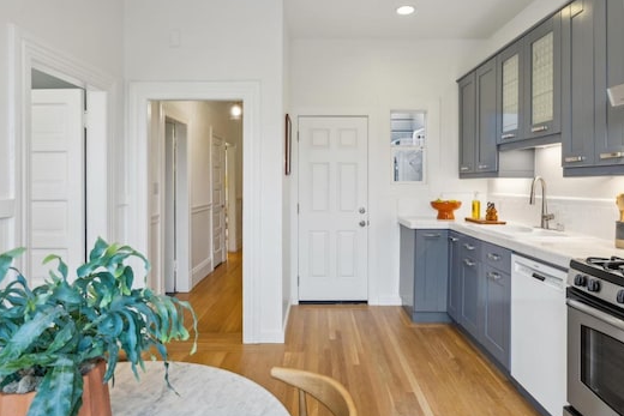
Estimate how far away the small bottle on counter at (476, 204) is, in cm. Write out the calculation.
Edge pixels: (476, 191), (476, 220)
Real size ≈ 28.5 cm
Apparent size = 220 - 191 = 29 px
Focal length ≈ 400 px
Depth = focal length · real size / apparent size = 400 · 28.5 / 29 = 393.1 cm
